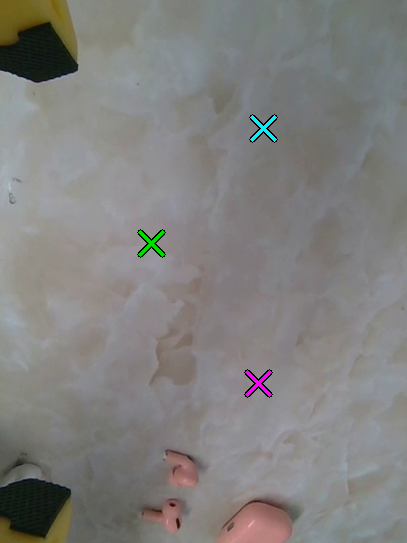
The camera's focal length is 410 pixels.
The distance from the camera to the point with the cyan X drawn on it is 194 millimeters.
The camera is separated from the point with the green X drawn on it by 214 millimeters.
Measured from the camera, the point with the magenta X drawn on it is 264 millimeters away.
